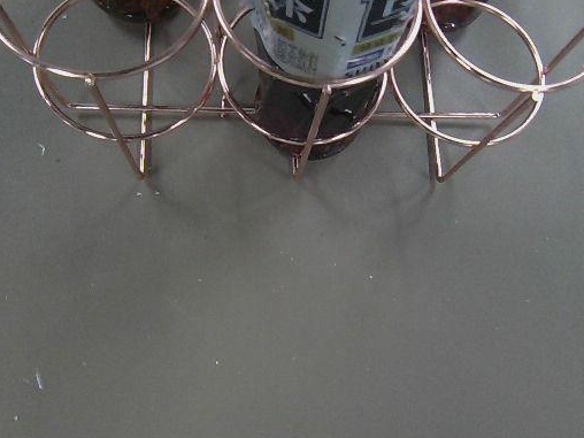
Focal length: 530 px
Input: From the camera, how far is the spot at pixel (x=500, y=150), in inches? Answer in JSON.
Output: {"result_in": 13.5}
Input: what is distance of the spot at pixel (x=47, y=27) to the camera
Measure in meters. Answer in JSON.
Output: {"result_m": 0.271}
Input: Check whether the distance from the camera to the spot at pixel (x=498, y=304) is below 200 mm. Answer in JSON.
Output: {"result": false}
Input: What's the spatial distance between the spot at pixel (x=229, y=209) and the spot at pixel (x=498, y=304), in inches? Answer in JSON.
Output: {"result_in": 6.7}
